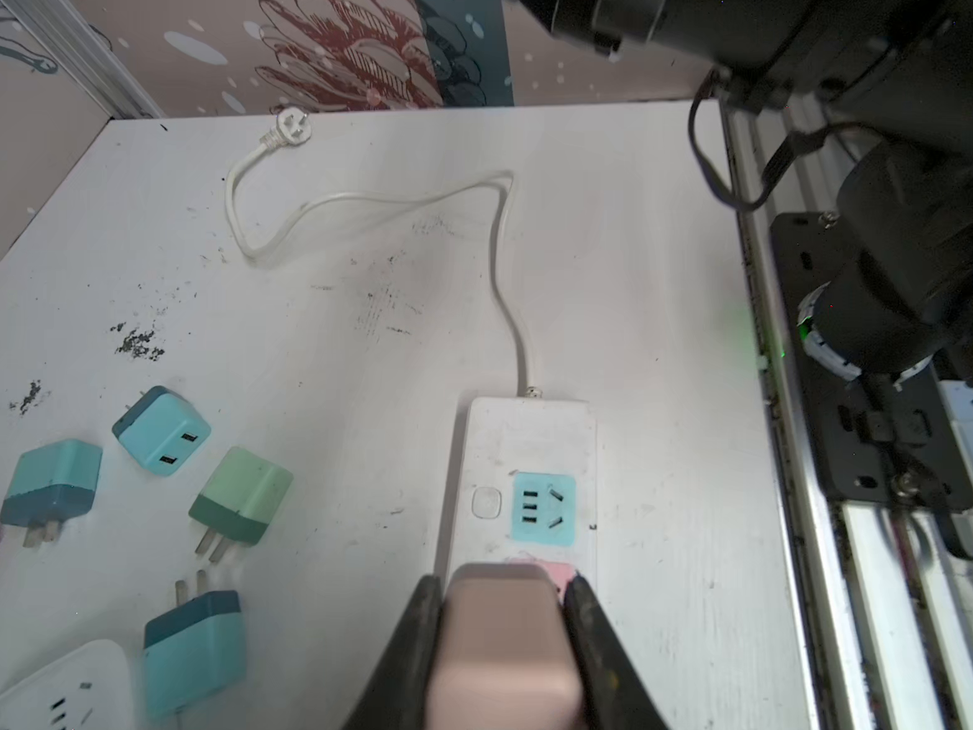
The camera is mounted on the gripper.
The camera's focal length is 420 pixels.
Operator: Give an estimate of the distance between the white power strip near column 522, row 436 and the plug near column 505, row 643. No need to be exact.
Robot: Around 7 inches, point to point.
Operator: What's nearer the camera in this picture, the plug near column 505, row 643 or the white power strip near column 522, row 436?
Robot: the plug
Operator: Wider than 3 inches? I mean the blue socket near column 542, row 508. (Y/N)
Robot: N
